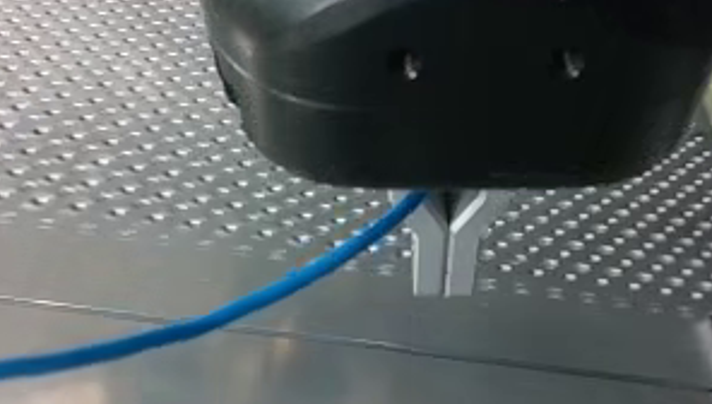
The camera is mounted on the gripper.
Q: How much distance separates the camera from pixel x=641, y=284? Give it in cm. Digits only.
A: 43
Q: Let me know whether pixel x=150, y=97 is farther from the camera than 84 cm. Reply YES or NO.
A: NO.
Q: How far does pixel x=95, y=46 lie from the point of view of this shot? Give it in cm. Digits only.
A: 53
Q: What distance is pixel x=30, y=395 from the camera at? Give it in cm. Digits only.
A: 31
